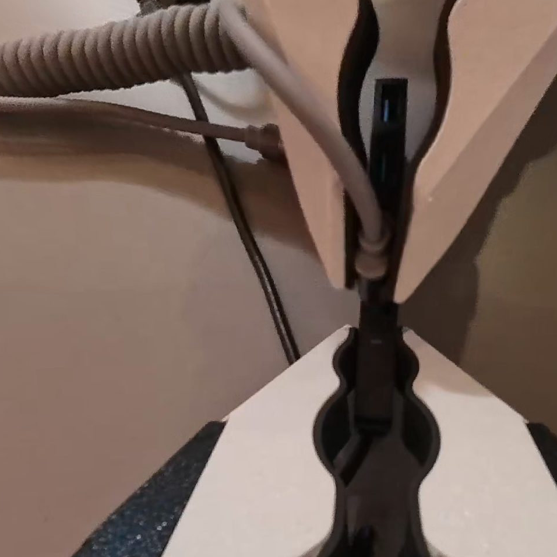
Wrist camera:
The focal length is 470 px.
Operator: Is the distance from the camera to the point at <310, 54> greater than the distance to the point at <113, 202>? Return JSON.
Robot: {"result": false}
Operator: Can you tell how far the point at <313, 159> is from the camera? In mm, please. Return JSON.
Robot: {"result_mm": 100}
Operator: What depth would a depth sensor at the camera report for the point at <35, 190>? In mm, please. Return JSON.
Robot: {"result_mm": 191}
Operator: How far does the point at <421, 10> lie from the point of view of this shot? In mm, please. Return JSON.
Robot: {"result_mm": 203}
Operator: Which has more distance from the camera: the point at <320, 530> or the point at <311, 107>? Return JSON.
Robot: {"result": "point at <311, 107>"}
